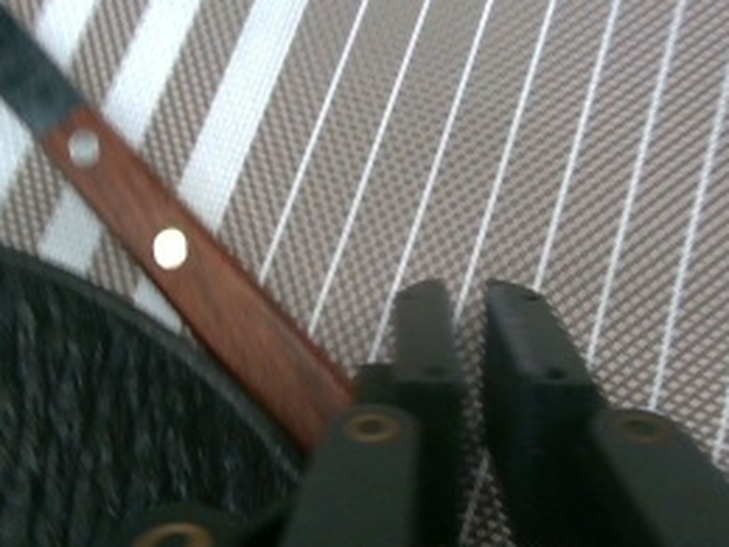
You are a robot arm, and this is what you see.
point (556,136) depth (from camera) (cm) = 12.4
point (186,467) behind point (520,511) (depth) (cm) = 2.0
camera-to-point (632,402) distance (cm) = 11.0
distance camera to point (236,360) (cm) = 10.9
